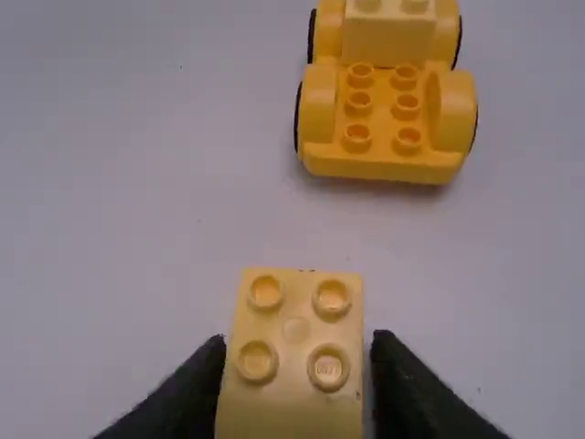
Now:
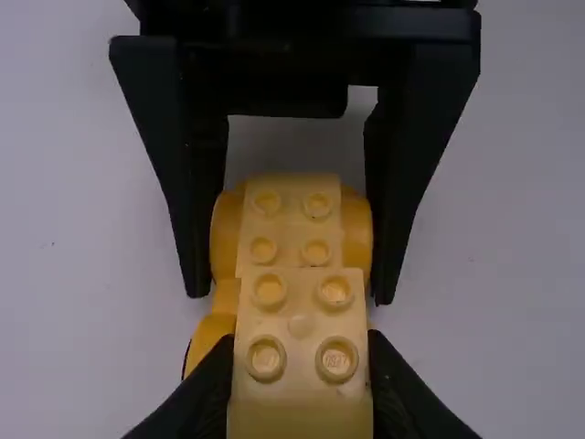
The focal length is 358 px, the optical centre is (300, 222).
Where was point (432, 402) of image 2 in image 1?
on the gripper
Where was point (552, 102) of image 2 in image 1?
out of view
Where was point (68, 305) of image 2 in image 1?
[192, 106]
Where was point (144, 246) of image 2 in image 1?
[256, 72]
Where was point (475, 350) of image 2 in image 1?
[570, 157]
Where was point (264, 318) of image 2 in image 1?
moved
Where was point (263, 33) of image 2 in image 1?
out of view
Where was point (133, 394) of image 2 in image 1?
[251, 164]
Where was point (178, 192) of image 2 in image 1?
moved
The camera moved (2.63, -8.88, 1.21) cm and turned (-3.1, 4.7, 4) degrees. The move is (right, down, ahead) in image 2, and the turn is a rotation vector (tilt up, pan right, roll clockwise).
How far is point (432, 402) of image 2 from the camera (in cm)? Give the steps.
Match in image 1: it moves with the camera, so can't triangulate
Depth by eye ≈ 6.0 cm
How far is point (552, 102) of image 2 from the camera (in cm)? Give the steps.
Match in image 1: out of view, so can't triangulate
Depth by eye ≈ 19.7 cm
